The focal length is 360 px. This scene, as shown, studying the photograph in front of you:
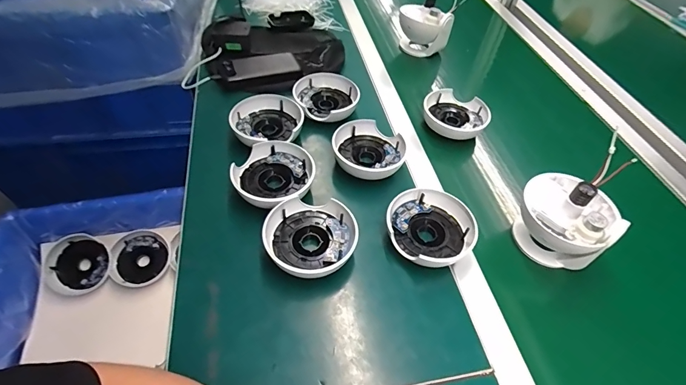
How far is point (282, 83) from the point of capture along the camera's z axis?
2.372ft

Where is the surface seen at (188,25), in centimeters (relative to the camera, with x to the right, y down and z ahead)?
(-32.1, -34.7, 75.6)

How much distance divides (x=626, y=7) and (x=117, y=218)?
263.1cm

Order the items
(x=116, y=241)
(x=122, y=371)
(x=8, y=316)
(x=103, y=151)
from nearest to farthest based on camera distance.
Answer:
(x=122, y=371)
(x=8, y=316)
(x=116, y=241)
(x=103, y=151)

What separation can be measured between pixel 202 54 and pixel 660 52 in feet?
4.177

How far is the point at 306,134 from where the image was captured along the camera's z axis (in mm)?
650

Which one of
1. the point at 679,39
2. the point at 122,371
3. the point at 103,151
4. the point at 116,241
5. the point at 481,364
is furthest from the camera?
the point at 679,39

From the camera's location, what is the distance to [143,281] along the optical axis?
2.385 ft

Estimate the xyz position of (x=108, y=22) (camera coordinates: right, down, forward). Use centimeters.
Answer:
(-40.6, -29.4, 63.2)

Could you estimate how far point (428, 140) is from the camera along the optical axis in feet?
2.249

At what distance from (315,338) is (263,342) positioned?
0.192 feet

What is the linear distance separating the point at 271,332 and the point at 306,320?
42 mm

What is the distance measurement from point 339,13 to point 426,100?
1.462 ft

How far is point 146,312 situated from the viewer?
73.4cm

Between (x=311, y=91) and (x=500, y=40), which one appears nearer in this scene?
(x=311, y=91)

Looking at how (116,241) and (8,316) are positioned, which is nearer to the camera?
(8,316)

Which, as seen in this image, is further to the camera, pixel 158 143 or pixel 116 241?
pixel 158 143

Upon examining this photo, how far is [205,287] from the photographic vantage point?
0.441 metres

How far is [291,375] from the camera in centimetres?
39.2

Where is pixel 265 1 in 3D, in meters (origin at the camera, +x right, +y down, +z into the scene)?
(-0.208, -0.510, 0.972)

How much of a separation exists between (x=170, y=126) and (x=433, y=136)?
573mm

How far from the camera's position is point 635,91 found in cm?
113.0

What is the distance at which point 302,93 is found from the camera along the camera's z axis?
676 millimetres
